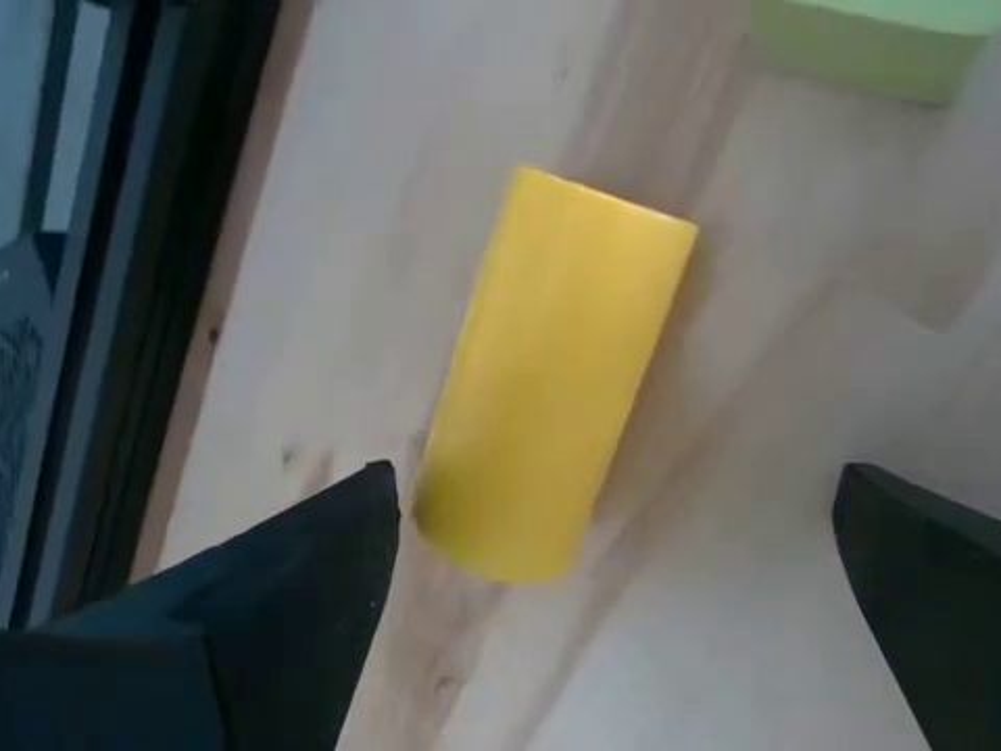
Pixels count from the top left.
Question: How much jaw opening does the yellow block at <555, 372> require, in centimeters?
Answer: 2.9 centimeters

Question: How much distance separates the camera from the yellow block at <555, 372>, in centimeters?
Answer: 9.6 centimeters

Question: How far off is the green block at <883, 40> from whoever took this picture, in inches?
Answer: 3.1 inches

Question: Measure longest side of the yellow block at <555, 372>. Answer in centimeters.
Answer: 6.0 centimeters

